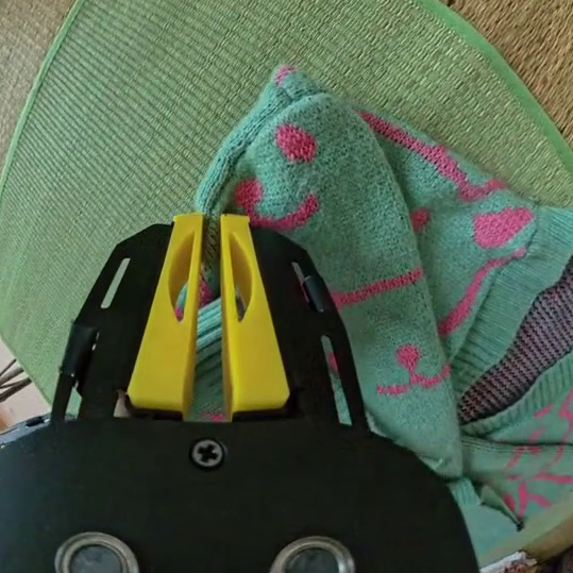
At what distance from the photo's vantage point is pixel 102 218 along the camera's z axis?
0.211 meters

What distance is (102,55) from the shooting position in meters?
0.155

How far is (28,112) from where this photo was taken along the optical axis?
18.2cm

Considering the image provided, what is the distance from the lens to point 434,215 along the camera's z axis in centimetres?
16.0

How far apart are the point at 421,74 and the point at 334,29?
0.057 meters

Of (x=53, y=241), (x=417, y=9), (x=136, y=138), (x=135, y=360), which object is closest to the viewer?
(x=135, y=360)

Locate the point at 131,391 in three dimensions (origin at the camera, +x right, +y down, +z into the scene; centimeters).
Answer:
(-3.3, 2.5, 6.0)

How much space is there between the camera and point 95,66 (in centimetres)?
15.9

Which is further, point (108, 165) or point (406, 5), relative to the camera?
point (108, 165)

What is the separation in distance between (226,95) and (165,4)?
0.091 m

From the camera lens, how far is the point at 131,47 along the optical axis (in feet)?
0.493

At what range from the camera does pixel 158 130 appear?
0.174 m

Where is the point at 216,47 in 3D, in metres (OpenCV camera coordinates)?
(-0.037, -0.151, 0.146)

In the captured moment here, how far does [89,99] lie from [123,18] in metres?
0.073

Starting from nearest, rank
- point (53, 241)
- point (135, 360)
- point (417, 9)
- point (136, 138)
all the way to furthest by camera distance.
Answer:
point (135, 360) → point (417, 9) → point (136, 138) → point (53, 241)

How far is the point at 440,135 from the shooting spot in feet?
0.487

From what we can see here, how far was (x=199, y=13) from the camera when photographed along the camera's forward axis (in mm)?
137

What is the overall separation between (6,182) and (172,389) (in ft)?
1.149

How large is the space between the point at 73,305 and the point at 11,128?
0.696 feet

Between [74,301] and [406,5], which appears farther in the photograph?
[74,301]

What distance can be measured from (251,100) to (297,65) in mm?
36

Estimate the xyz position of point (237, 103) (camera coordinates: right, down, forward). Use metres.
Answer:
(-0.026, -0.112, 0.160)

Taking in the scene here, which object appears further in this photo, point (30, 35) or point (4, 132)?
point (4, 132)
